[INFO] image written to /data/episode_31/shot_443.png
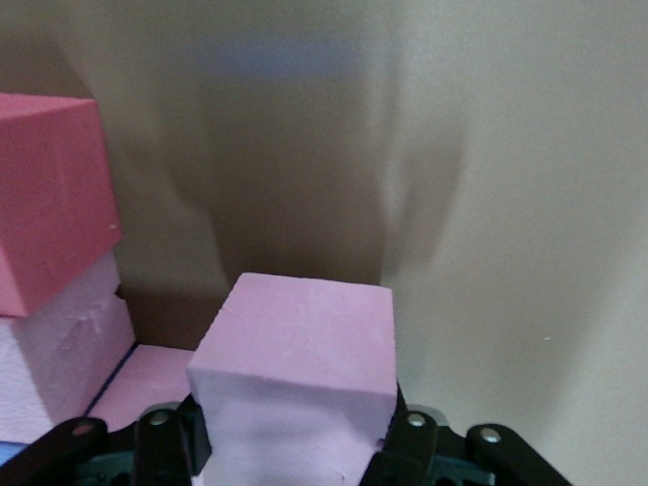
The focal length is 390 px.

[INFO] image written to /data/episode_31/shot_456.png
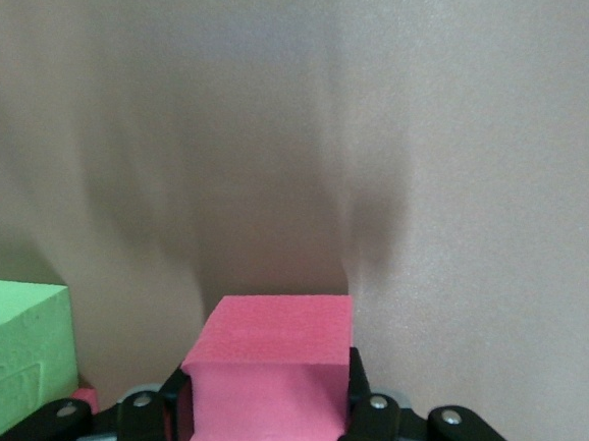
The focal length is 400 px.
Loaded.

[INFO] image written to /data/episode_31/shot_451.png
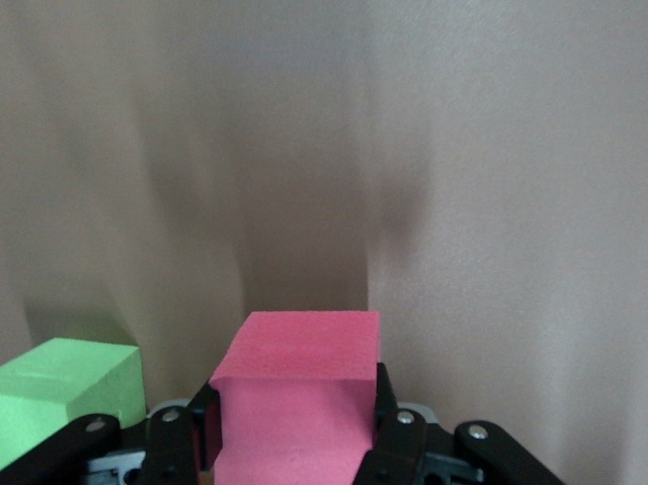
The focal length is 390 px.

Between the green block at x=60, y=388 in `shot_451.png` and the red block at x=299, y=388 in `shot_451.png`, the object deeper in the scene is the green block.
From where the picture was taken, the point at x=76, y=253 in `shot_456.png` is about 0.196m away.
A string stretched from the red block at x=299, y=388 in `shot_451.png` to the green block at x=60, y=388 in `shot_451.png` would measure 0.148m.
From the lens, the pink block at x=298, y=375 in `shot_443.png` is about 0.115m away.
